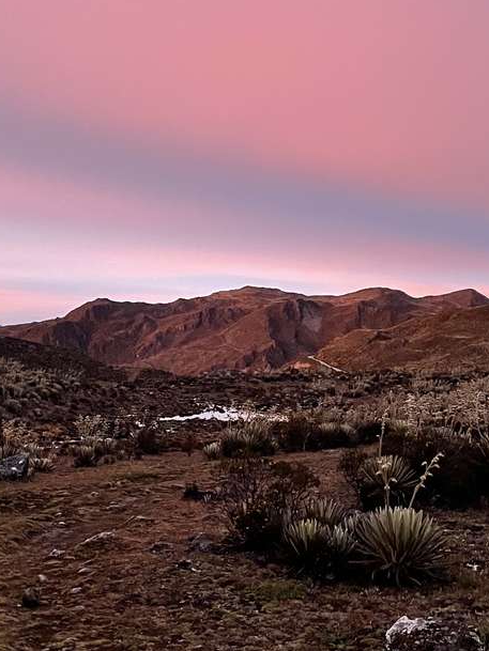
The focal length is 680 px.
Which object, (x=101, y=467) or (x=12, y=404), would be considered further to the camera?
(x=12, y=404)

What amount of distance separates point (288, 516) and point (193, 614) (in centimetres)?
216

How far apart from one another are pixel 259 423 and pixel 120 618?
13.3 meters

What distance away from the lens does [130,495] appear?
13.2m

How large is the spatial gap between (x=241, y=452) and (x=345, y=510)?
26.5 feet

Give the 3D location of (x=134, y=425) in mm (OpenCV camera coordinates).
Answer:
(-4726, 4307, 28249)

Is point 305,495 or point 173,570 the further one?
point 305,495

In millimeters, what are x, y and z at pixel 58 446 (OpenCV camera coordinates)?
(-6091, 3982, 21470)

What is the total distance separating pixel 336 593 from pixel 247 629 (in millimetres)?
1285

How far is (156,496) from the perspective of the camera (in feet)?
42.6

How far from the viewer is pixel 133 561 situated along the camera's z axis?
880cm

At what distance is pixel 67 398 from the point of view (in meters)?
36.5

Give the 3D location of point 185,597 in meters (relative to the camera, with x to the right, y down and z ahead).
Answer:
(-0.67, 2.98, 7.42)

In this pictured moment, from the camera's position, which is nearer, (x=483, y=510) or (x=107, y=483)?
(x=483, y=510)

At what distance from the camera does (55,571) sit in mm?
8800

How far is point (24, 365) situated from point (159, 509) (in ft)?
129

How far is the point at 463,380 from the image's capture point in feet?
140

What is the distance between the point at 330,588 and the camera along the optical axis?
298 inches

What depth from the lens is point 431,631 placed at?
592 centimetres

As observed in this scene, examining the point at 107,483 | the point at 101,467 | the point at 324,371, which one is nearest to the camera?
the point at 107,483

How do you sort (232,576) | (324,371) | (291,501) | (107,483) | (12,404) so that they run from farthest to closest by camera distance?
(324,371), (12,404), (107,483), (291,501), (232,576)

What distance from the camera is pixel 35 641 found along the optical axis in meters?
6.56

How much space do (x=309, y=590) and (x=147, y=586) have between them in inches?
73.2
